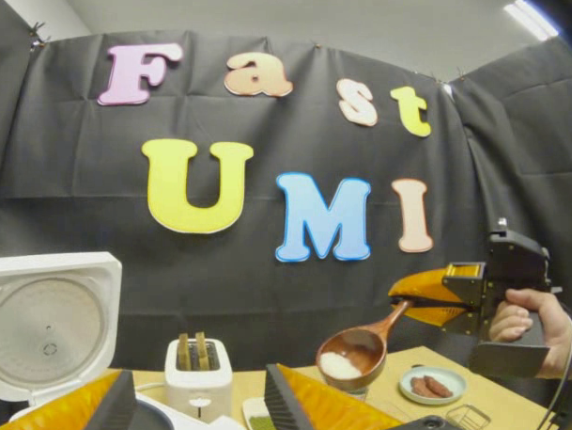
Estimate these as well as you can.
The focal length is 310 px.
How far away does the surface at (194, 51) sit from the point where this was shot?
38.2 in
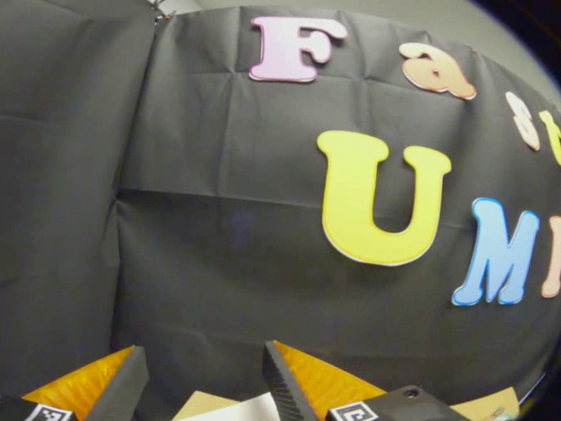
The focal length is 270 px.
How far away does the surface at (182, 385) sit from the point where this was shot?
23.7 in
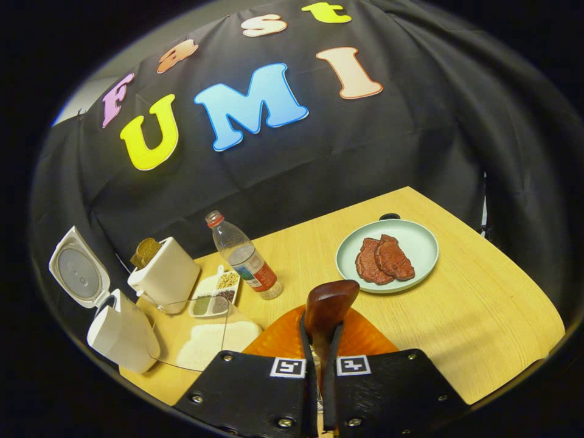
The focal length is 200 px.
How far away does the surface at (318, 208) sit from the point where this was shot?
28.2 in
